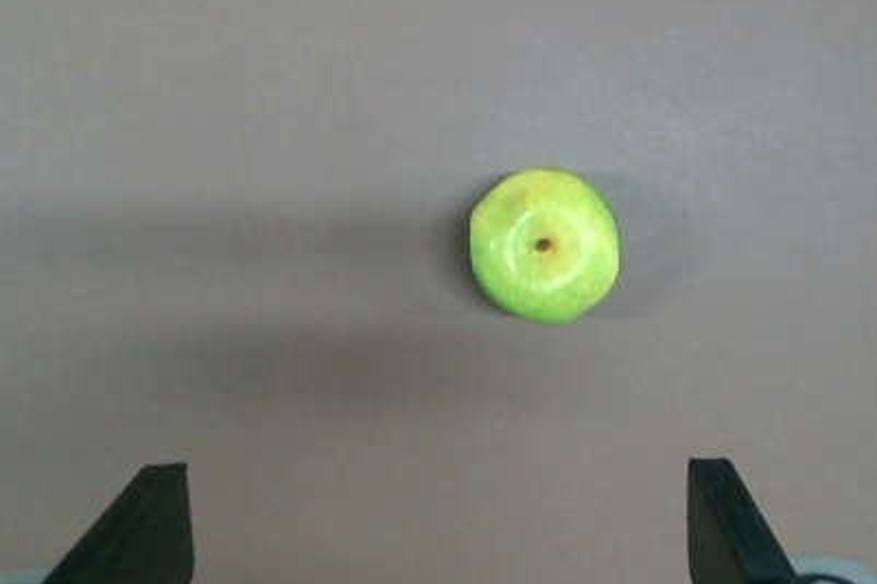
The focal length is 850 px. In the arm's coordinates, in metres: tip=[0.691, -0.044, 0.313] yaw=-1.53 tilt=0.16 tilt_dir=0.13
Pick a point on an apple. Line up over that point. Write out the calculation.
Apple: at (543, 241)
Going straight down, the gripper lands at: (479, 296)
Gap right in the picture ≈ 0.033 m
Gap up in the picture ≈ 0.034 m
Picture right, in the arm's axes = (cos(yaw), sin(yaw)) = (cos(-1.53), sin(-1.53)) = (0.041, -0.999)
Picture up, in the arm's axes = (-sin(yaw), cos(yaw)) = (0.999, 0.041)
Move = gap right * picture right + gap up * picture up = 0.033 * (0.041, -0.999) + 0.034 * (0.999, 0.041) = (0.035, -0.032) m
Target = tip + move = (0.691, -0.044) + (0.035, -0.032) = (0.726, -0.076) m
Length of the move = sqrt(0.035^2 + (-0.032)^2) = 0.047 m
Lined up before the move (within 0.02 m)? 0.047 >= 0.02, so no
